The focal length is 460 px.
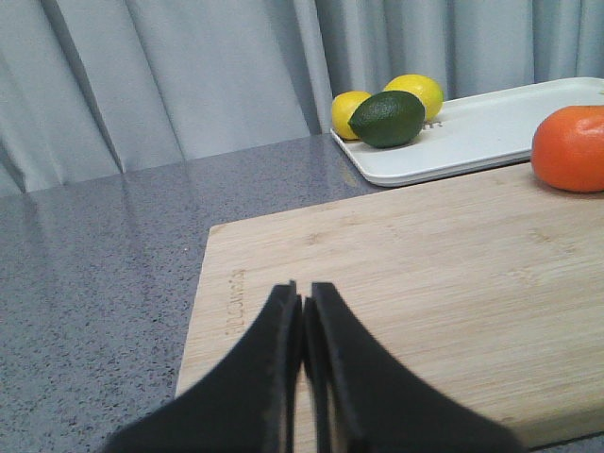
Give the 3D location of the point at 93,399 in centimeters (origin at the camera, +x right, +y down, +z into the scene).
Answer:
(-10.8, 10.0, 24.0)

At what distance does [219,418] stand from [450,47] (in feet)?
2.421

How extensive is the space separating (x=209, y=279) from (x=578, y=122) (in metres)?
0.261

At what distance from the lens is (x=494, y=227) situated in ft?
0.977

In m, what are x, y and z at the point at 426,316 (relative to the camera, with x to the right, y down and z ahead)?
(0.060, 0.054, 0.226)

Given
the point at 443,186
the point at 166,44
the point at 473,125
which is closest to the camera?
the point at 443,186

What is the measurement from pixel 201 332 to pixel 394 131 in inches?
13.83

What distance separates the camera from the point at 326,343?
8.8 centimetres

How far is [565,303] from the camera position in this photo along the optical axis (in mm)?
218

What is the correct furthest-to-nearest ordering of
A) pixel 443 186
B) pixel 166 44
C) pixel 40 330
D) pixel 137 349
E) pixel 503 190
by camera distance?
pixel 166 44
pixel 443 186
pixel 503 190
pixel 40 330
pixel 137 349

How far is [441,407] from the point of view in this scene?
0.065 meters

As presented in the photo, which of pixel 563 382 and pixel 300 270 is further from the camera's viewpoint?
pixel 300 270

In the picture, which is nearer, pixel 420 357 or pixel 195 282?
pixel 420 357

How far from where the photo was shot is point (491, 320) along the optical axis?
0.708ft

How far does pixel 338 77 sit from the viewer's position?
70.4 cm

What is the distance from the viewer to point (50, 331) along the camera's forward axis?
1.017ft

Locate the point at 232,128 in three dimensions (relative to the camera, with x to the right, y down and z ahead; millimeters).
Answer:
(-102, -112, 675)

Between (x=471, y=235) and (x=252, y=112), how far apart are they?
442mm

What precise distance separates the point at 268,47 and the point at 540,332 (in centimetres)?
53.4

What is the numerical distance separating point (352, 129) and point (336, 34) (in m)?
0.213

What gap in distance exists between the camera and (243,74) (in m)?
0.645

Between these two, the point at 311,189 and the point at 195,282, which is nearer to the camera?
the point at 195,282

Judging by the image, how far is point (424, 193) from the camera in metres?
0.367
